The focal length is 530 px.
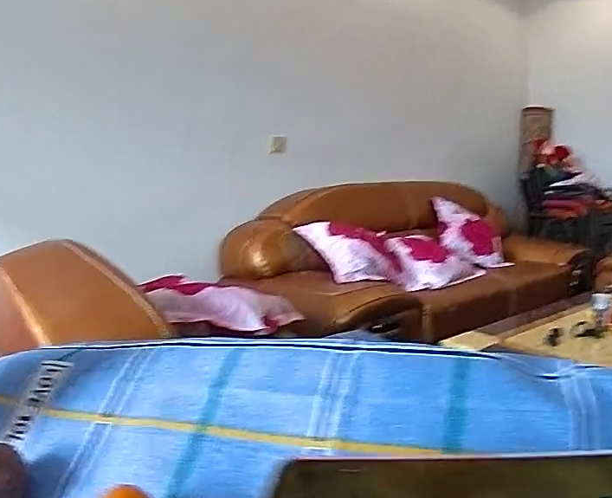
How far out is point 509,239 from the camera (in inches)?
130.19

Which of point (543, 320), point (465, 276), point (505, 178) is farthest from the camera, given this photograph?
point (505, 178)

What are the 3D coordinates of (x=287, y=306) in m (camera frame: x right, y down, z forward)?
(-0.060, 0.188, 1.757)

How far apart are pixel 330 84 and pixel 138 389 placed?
111.92 inches

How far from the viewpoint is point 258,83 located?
106.71 inches

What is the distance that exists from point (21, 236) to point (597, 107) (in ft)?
13.226

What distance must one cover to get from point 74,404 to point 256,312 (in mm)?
1126

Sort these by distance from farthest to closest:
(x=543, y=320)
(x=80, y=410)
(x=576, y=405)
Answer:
(x=543, y=320), (x=80, y=410), (x=576, y=405)

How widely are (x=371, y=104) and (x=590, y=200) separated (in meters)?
1.666

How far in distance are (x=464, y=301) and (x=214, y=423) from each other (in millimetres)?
2081

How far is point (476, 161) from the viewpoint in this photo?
3812mm

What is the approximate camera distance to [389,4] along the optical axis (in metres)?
3.213

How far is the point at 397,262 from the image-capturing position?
7.897ft

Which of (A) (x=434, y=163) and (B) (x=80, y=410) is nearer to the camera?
(B) (x=80, y=410)

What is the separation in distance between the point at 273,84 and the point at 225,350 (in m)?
2.581

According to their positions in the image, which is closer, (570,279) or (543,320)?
(543,320)

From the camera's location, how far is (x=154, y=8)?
2327 mm

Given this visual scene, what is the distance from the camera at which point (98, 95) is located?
220.9 centimetres

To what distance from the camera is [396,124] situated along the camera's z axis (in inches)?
130.06

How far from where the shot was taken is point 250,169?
2713 mm

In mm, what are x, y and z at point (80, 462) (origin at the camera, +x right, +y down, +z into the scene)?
(-154, 131, 311)

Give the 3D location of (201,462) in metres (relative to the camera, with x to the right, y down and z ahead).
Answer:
(-0.065, 0.125, 0.297)

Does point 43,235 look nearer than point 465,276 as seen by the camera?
Yes
